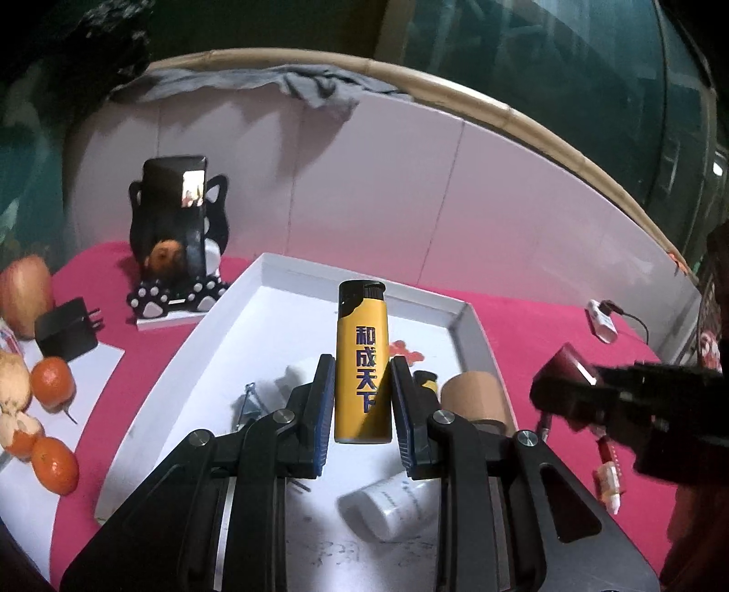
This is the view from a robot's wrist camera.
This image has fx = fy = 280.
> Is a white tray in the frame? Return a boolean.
true
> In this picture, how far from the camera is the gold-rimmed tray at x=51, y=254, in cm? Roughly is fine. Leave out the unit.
no gold-rimmed tray in view
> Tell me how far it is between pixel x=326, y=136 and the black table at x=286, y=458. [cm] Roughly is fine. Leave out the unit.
no black table in this image
